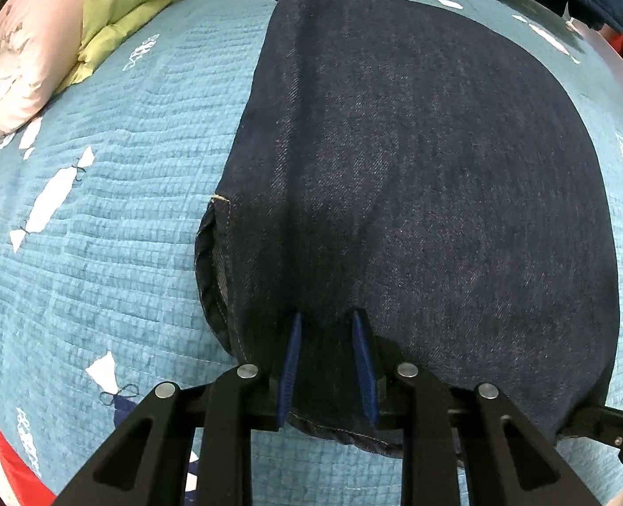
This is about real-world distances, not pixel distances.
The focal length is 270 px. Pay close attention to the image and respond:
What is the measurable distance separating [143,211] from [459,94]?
0.267 meters

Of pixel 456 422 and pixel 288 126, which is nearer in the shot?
pixel 456 422

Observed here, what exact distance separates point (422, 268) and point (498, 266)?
0.161 feet

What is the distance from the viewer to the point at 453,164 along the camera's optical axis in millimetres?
146

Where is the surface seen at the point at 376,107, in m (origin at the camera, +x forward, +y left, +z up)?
(0.158, -0.042, 0.096)

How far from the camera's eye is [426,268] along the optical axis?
132 mm

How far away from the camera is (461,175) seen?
144 mm

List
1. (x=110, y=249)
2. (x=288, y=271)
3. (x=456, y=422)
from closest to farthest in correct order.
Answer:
(x=456, y=422)
(x=288, y=271)
(x=110, y=249)

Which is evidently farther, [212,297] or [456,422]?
[212,297]

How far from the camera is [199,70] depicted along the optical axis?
0.244 m

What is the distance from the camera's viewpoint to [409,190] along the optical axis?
5.62 inches

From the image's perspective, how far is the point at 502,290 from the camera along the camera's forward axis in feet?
0.411

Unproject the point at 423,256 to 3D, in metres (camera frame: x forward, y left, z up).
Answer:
(0.134, -0.058, -0.002)

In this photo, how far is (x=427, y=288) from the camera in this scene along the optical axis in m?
0.130

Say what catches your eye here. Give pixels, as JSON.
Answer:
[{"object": "teal quilt", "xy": [104, 232]}]

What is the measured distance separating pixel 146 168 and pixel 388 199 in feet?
0.672

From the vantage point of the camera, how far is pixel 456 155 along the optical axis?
14.7 cm

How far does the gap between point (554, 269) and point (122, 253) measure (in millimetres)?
316
